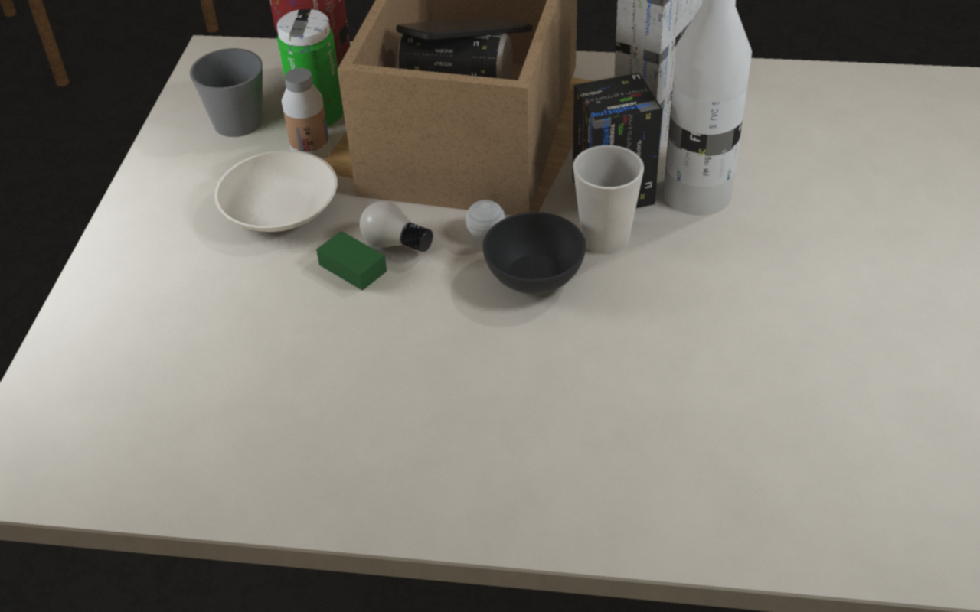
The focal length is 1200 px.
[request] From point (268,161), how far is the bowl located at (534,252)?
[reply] That's roughly 1.1ft.
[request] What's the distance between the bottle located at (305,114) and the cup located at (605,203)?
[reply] My estimate is 1.2ft.
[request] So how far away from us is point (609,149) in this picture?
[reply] About 4.1ft from the camera.
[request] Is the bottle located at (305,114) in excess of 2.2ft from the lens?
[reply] yes
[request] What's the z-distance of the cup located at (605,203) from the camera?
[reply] The depth is 4.0ft.
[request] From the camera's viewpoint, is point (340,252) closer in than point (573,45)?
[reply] yes
